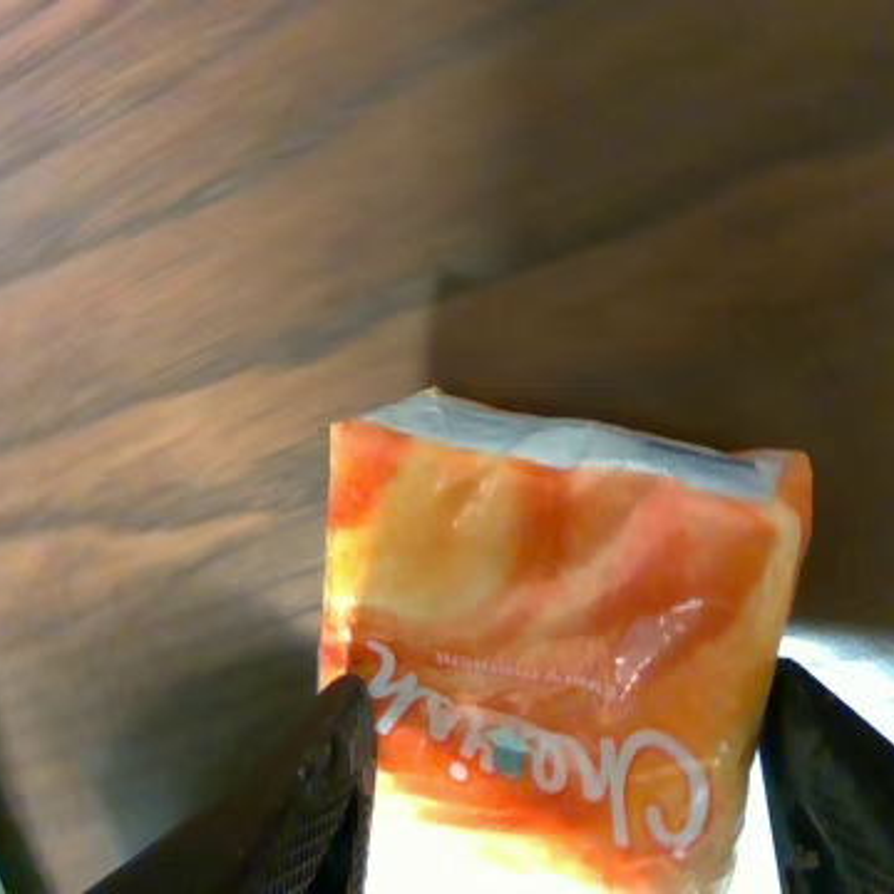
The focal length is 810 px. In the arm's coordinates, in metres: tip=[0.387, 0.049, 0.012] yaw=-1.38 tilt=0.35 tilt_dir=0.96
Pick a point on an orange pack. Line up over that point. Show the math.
Orange pack: pixel (564, 567)
Where the gripper would land: (546, 738)
Gap right in the picture ≈ 0.002 m
Gap up in the picture ≈ 0.022 m
Picture right, in the arm's axes = (cos(yaw), sin(yaw)) = (cos(-1.38), sin(-1.38)) = (0.190, -0.982)
Picture up, in the arm's axes = (-sin(yaw), cos(yaw)) = (0.982, 0.190)
Move = gap right × picture right + gap up × picture up = 0.002 × (0.190, -0.982) + 0.022 × (0.982, 0.190) = (0.022, 0.002) m
Goal = tip + move = (0.387, 0.049) + (0.022, 0.002) = (0.409, 0.051) m
Length of the move = √(0.022² + 0.002²) = 0.022 m
Lined up before moving (within 0.02 m)? 0.022 ≥ 0.02, so no
